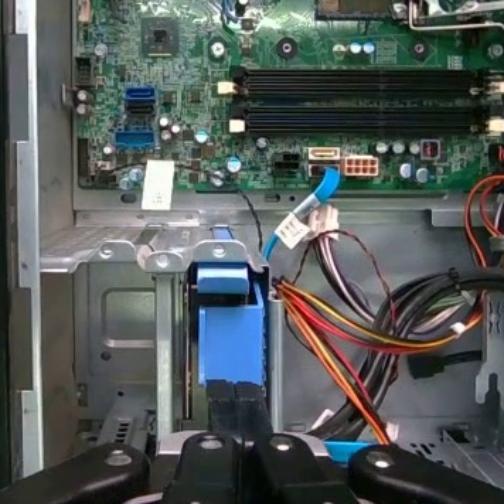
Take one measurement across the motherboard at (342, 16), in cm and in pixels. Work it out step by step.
Physical span ≈ 23.9 cm
Opposite edges: (75, 16), (503, 16)
Span in pixels = 503 - 75 = 428 px
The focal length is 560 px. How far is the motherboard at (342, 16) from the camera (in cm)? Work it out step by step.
Depth = focal length * physical span / span in pixels = 560 * 23.9 / 428 = 31.3 cm
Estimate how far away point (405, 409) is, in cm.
34.4
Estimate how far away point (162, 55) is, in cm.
31.9
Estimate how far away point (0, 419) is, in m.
0.167
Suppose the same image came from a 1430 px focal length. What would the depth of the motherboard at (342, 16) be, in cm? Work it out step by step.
Depth = focal length * physical span / span in pixels = 1430 * 23.9 / 428 = 79.9 cm
